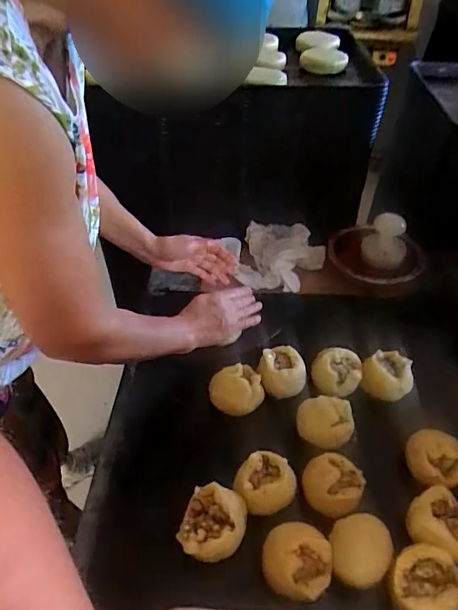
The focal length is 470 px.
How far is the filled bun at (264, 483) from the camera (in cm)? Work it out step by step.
Edge pixels: (264, 450), (264, 516)
Actual span ≈ 8.5 cm
Span in the image = 516 - 450 = 66 px
Depth = focal length · actual span / span in the image = 470 · 8.5 / 66 = 60.5 cm
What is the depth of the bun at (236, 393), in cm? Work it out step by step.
Edge pixels: (208, 391), (264, 391)
Actual span ≈ 8.6 cm
Span in the image = 264 - 208 = 56 px
Depth = focal length · actual span / span in the image = 470 · 8.6 / 56 = 72.2 cm
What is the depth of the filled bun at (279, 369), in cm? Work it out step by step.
Edge pixels: (282, 345), (282, 399)
Actual span ≈ 8.3 cm
Span in the image = 399 - 345 = 54 px
Depth = focal length · actual span / span in the image = 470 · 8.3 / 54 = 72.2 cm
